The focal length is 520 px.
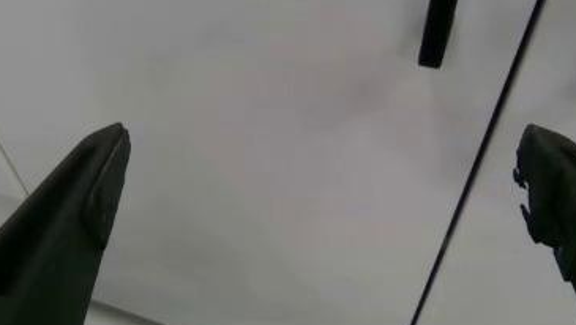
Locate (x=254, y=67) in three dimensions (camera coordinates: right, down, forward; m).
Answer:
(-0.019, -0.054, 0.292)

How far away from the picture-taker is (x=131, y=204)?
0.453 metres

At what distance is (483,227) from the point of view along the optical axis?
0.315m

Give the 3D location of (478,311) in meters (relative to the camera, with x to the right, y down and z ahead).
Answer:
(0.139, 0.108, 0.374)

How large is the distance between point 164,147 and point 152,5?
0.393ft

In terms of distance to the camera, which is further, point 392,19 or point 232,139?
point 232,139

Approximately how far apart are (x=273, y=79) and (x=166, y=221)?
8.41 inches

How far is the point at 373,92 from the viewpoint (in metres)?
0.277

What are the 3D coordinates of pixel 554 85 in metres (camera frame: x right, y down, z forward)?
(0.123, -0.035, 0.236)

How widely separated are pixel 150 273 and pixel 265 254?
0.174m

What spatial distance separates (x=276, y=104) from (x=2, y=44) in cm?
19.7

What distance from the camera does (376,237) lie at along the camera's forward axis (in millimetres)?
364

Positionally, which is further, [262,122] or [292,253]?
[292,253]

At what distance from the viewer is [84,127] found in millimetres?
390

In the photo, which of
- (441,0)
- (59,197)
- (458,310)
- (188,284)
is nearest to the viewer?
(59,197)

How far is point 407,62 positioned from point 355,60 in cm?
2.7

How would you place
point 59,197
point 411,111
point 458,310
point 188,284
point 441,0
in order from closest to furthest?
1. point 59,197
2. point 441,0
3. point 411,111
4. point 458,310
5. point 188,284

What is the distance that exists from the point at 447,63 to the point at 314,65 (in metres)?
0.069

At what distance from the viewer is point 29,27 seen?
32.8cm

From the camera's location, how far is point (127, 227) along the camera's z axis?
489mm

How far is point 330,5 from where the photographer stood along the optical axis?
0.248 m

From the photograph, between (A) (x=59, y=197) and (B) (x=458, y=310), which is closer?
(A) (x=59, y=197)

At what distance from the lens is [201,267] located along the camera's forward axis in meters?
0.497
